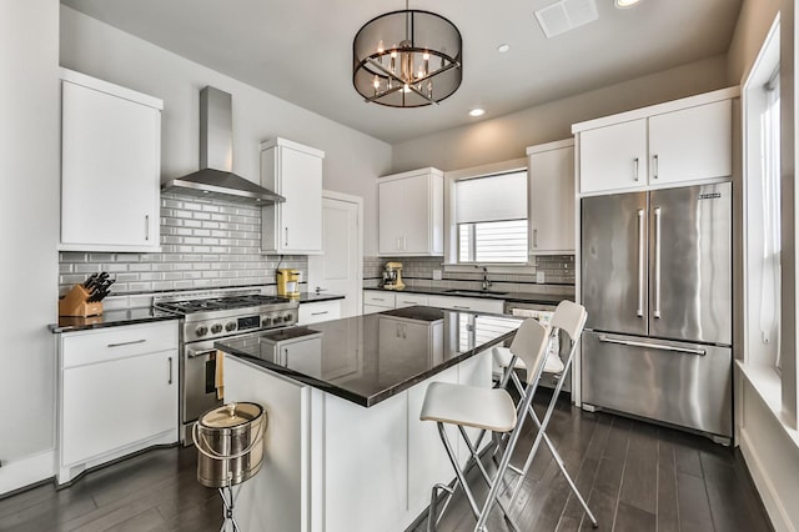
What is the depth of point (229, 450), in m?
1.26
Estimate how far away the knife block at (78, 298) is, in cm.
223.8
